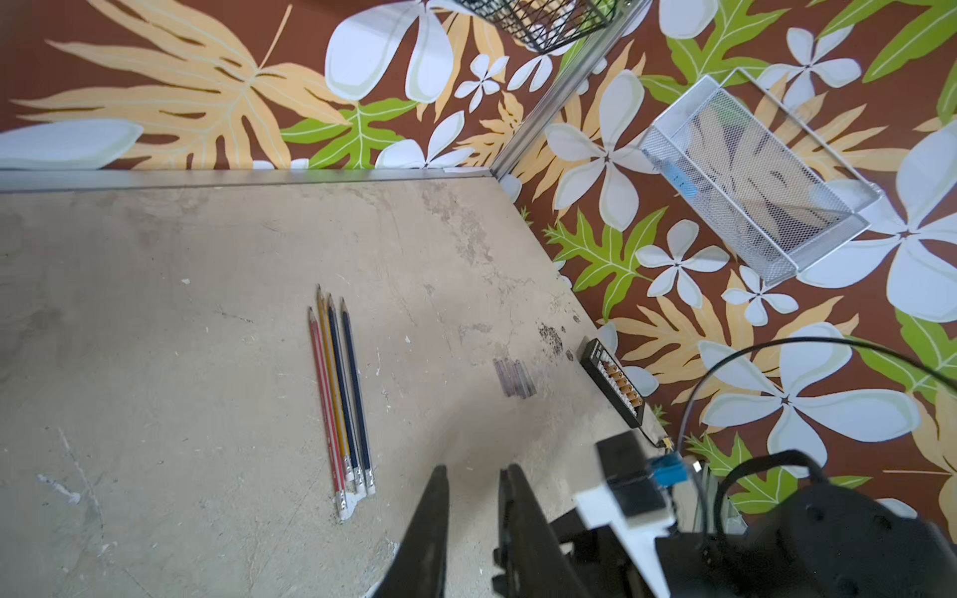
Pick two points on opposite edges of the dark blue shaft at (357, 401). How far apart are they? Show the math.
Real size: about 15.1 cm
Edges: (346, 310), (366, 469)
Size in the image = sqrt((366 - 346)^2 + (469 - 310)^2) = 160 px
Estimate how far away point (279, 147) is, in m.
0.412
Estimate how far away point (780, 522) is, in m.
0.175
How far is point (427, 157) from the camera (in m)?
0.613
